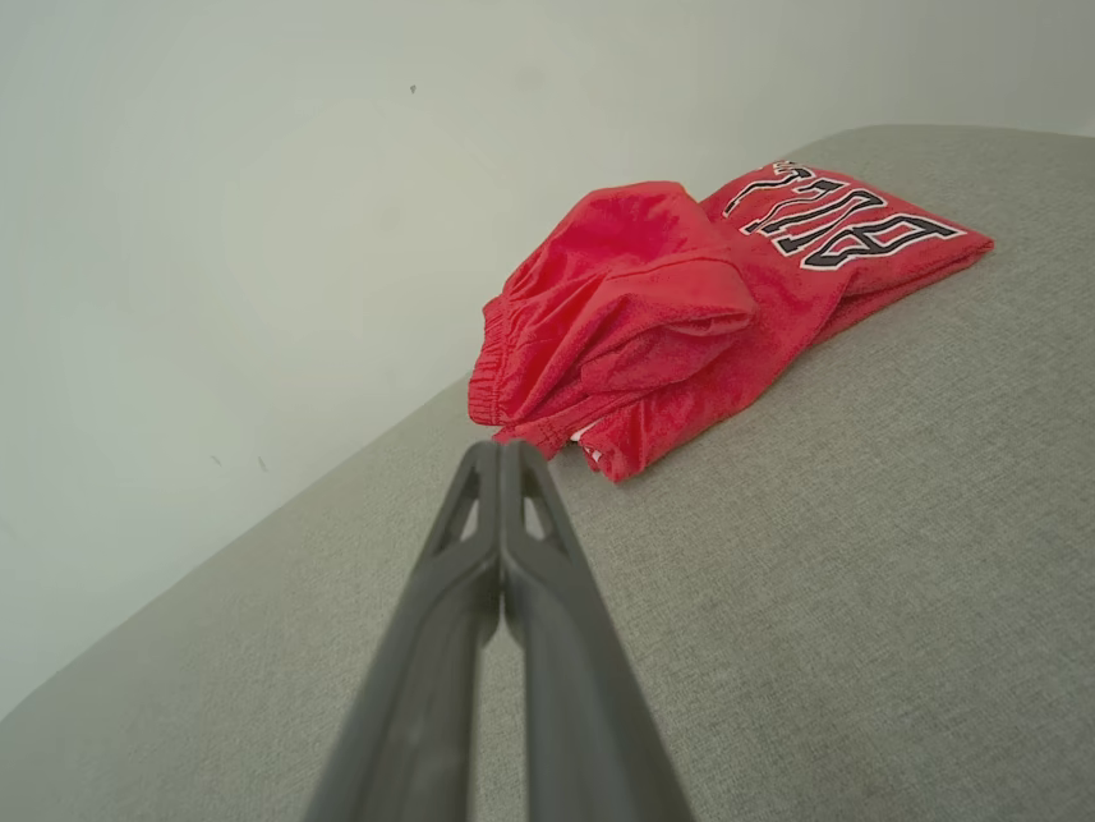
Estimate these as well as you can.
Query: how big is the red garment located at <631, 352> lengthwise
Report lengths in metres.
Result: 0.235 meters
